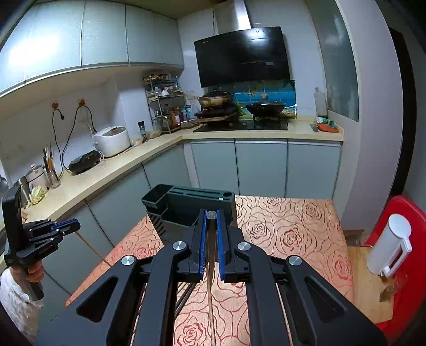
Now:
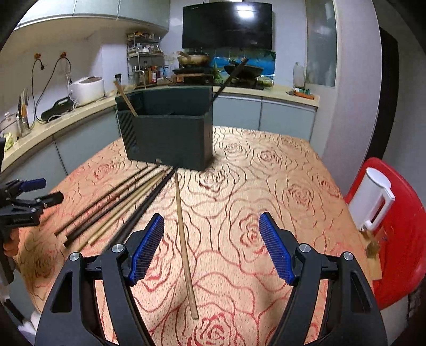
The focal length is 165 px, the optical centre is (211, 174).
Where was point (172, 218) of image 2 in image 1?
[205, 311]
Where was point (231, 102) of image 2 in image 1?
[257, 147]
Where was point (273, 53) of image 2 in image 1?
[292, 81]
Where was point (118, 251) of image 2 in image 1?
on the gripper
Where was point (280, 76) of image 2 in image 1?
[302, 106]
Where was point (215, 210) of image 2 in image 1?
[237, 305]
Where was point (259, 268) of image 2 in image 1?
out of view
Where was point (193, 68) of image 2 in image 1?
[215, 110]
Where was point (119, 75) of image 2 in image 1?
[142, 123]
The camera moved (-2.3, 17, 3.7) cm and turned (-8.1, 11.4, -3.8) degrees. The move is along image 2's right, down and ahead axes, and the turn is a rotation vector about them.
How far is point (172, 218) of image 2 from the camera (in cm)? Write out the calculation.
In image 1: (205, 311)
Lens distortion: too large to triangulate
Depth ≈ 23.5 cm
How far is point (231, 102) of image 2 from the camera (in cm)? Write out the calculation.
In image 1: (257, 147)
Lens distortion: too large to triangulate
Depth ≈ 104.1 cm
